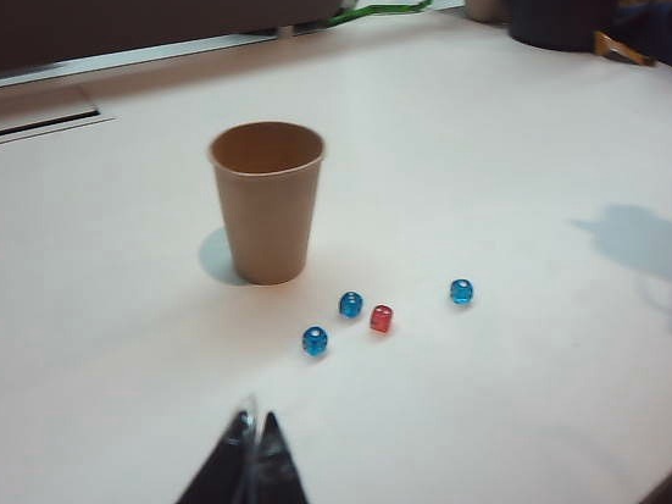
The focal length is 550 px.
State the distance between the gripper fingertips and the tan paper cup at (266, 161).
around 30.5 centimetres
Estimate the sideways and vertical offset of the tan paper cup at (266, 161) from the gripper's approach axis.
2.3 centimetres to the left / 7.8 centimetres down
